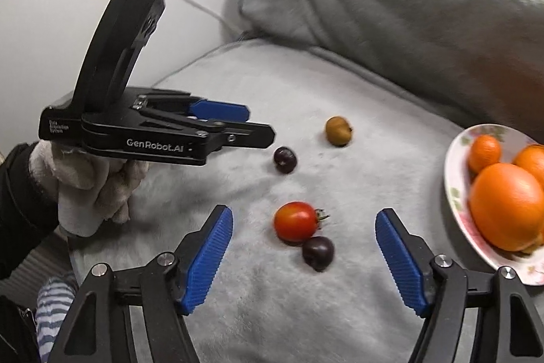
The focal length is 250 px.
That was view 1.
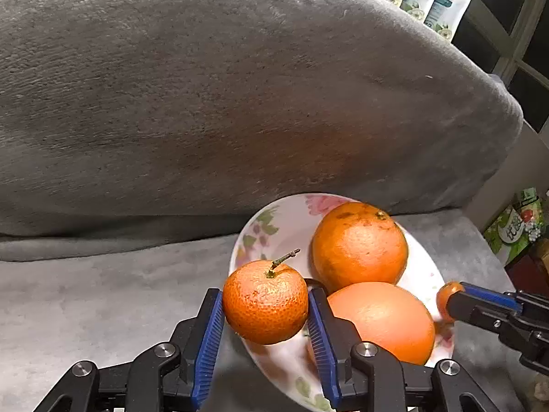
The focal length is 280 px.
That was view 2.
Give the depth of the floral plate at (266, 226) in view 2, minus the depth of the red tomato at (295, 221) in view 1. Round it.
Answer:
3 centimeters
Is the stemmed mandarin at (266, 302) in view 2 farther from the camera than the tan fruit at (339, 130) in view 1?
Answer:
No
